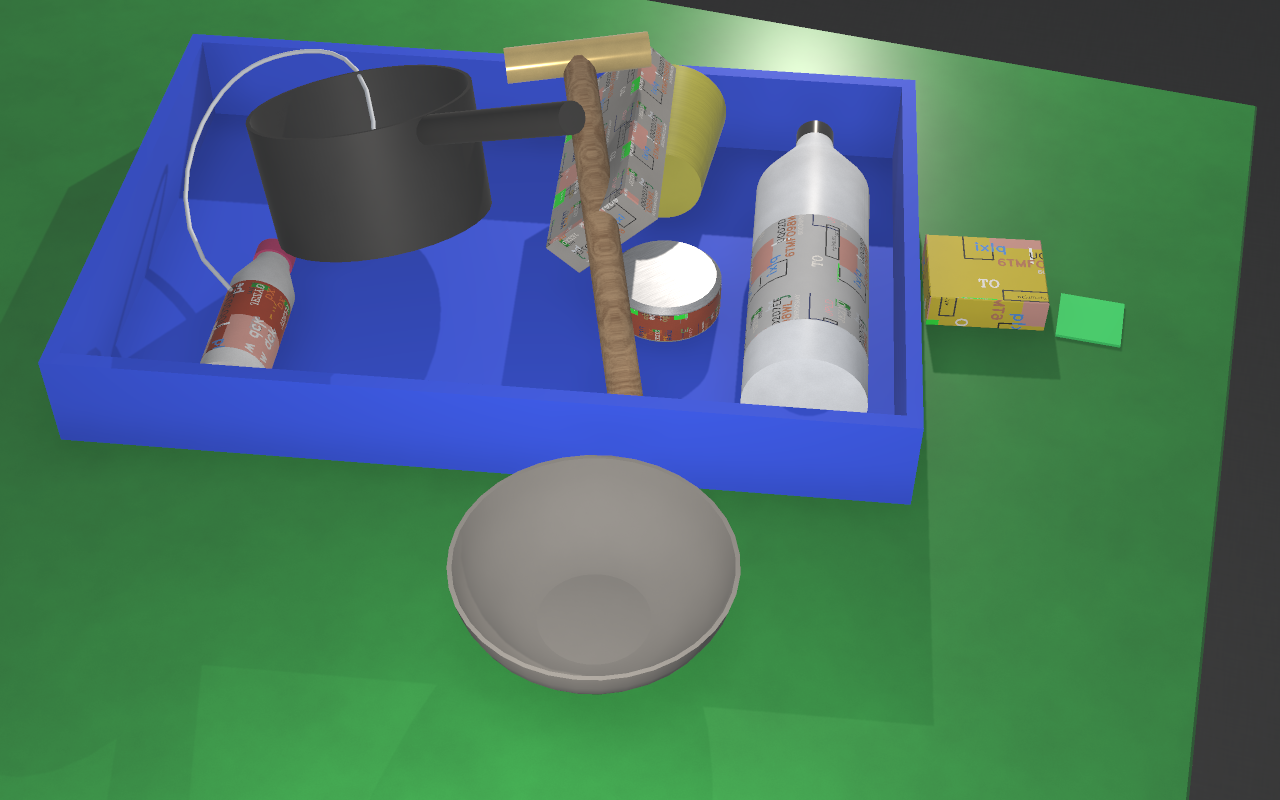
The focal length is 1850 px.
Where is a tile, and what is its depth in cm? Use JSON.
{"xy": [1090, 320], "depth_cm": 141.0}
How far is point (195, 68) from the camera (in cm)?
151.8
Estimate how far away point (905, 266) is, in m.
1.34
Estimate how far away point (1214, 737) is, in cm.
216.7
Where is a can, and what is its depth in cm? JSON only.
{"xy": [671, 290], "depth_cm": 137.4}
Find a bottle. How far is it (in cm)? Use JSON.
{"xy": [809, 281], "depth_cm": 130.3}
